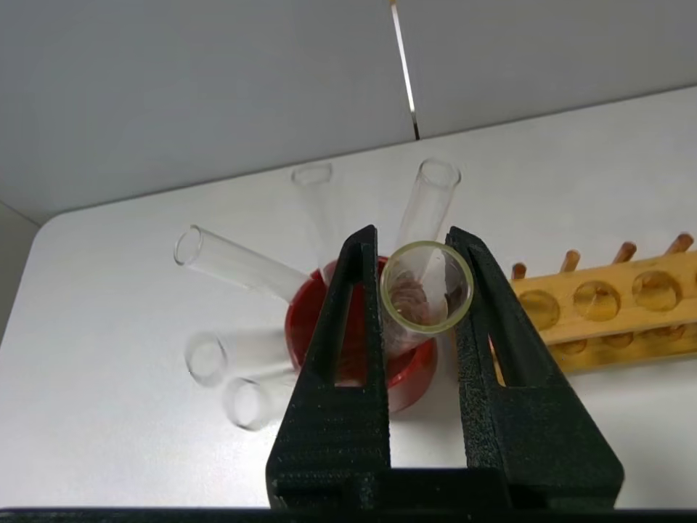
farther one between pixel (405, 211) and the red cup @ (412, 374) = Pixel (405, 211)
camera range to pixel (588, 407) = 289 millimeters
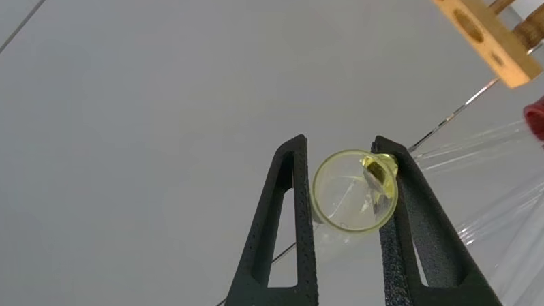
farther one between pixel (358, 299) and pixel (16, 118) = Pixel (16, 118)
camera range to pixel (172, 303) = 517 millimeters
